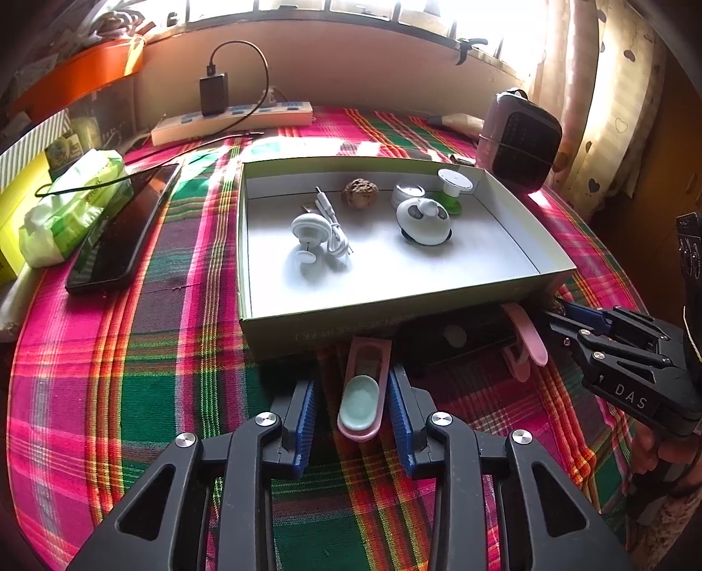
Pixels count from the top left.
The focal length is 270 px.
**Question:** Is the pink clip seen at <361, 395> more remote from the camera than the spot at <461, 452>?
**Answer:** yes

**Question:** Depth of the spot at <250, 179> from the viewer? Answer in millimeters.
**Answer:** That's 188 mm.

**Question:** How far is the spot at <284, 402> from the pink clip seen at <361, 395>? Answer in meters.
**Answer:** Roughly 0.030 m.

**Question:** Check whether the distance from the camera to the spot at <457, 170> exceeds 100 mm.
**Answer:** yes

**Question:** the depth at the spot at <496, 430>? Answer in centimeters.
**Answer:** It's roughly 11.8 cm from the lens.

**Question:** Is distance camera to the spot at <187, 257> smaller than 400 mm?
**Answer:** yes

